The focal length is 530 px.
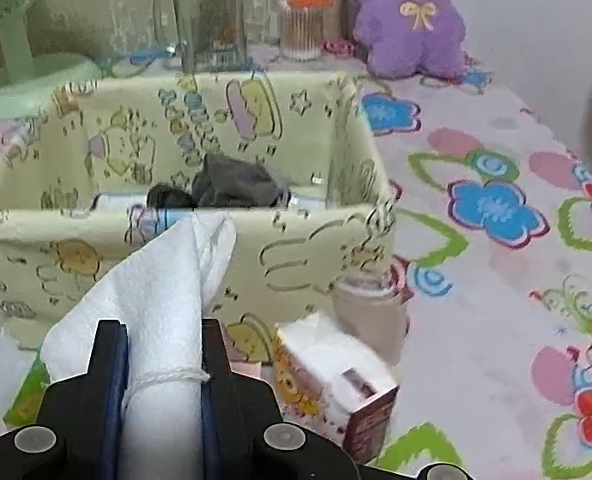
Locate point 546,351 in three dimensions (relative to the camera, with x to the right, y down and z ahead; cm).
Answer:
(14.6, 6.3, 27.4)

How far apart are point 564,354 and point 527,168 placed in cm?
20.1

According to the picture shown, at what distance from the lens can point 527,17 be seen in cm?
69.7

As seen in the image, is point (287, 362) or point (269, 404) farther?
point (287, 362)

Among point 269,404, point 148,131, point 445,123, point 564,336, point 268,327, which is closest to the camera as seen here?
point 269,404

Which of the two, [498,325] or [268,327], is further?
[498,325]

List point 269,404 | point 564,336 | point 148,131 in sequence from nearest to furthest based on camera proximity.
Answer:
1. point 269,404
2. point 564,336
3. point 148,131

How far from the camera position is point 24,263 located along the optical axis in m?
0.213

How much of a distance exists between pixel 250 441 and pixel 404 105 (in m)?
0.479

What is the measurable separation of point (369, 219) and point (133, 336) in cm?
12.1

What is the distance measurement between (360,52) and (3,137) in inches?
17.22

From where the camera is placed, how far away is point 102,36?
2.119 feet

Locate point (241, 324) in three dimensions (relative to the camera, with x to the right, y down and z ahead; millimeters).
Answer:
(-24, 39, 240)

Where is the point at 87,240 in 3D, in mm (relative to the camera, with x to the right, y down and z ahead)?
(-85, 1, 204)

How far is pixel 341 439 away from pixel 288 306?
0.074 m

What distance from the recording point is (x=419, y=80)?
0.574 m

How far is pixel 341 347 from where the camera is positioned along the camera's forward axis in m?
0.187

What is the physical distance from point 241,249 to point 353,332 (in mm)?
56

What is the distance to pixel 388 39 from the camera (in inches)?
21.84

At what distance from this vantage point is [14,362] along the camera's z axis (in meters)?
0.257

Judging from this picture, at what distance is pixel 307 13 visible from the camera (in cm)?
58.0

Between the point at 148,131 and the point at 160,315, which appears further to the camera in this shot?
the point at 148,131

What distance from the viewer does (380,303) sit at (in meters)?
0.182
